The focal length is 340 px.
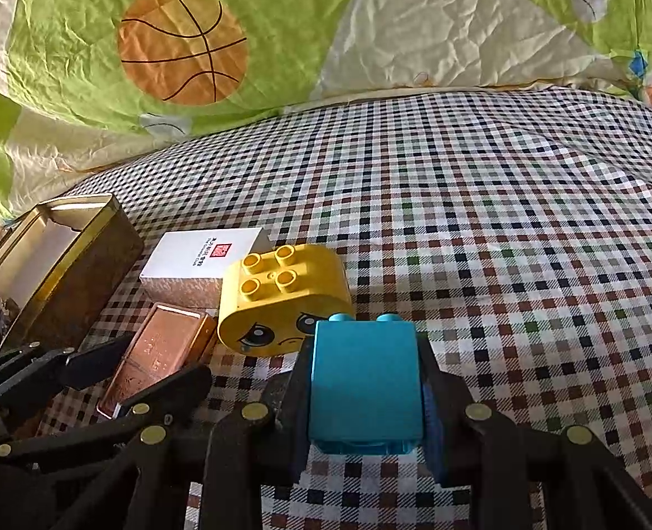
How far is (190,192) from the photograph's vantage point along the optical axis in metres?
0.30

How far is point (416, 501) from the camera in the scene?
0.327ft

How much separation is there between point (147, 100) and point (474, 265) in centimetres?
39.1

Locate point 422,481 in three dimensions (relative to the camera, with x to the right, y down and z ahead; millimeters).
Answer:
(33, 80, 105)

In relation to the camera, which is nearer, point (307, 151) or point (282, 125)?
point (307, 151)

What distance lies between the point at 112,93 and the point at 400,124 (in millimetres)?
346

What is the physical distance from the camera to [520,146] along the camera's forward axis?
243 mm

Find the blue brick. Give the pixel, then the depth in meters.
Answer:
[366,382], 0.091 meters

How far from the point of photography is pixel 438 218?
0.662 ft

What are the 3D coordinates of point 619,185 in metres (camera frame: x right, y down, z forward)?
(0.222, -0.061, 0.185)

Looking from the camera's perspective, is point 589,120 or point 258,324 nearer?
point 258,324

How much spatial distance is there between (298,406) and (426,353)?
0.136 ft

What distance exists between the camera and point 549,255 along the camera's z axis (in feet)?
0.53

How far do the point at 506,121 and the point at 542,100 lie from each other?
89 millimetres

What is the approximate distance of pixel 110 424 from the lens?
0.09 m

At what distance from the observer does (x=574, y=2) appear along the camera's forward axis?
22.6cm

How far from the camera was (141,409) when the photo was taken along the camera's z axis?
102 millimetres

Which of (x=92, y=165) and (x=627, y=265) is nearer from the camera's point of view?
(x=627, y=265)
